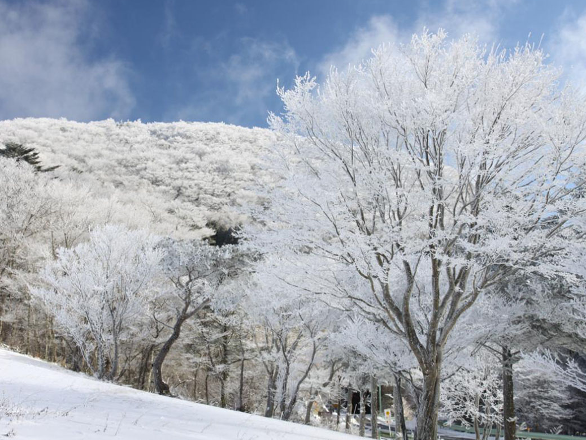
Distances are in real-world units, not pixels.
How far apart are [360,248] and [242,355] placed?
1831cm

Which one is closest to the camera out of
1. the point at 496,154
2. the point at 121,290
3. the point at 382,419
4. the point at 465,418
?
the point at 496,154

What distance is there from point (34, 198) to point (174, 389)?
14.7 meters

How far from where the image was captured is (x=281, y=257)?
951 cm

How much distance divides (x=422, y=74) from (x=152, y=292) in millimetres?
15397

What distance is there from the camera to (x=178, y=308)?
20.1 metres

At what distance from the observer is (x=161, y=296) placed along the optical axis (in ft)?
71.5

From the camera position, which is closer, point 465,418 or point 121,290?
point 121,290

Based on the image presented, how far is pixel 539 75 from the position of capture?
8.09 meters

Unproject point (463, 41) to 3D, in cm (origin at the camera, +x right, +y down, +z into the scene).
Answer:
(328, -345, 818)

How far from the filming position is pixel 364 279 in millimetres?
9956

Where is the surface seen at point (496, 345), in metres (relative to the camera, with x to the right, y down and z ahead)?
(8.32, 5.11, 17.68)

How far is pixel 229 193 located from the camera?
54.7 m

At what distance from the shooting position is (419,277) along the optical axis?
12443mm

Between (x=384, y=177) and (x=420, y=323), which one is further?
(x=420, y=323)

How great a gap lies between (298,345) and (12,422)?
17765 millimetres

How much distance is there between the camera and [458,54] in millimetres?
8111

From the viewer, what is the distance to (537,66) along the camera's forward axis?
7.96 m

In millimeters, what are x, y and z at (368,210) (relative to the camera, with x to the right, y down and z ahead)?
(1547, -204, 8719)

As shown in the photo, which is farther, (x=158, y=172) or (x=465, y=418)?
(x=158, y=172)

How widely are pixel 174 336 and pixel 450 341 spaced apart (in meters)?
10.8

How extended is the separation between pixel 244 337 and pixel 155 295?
568cm

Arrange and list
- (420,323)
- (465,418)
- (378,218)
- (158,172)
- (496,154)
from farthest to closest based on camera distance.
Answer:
(158,172) > (465,418) > (420,323) > (378,218) > (496,154)
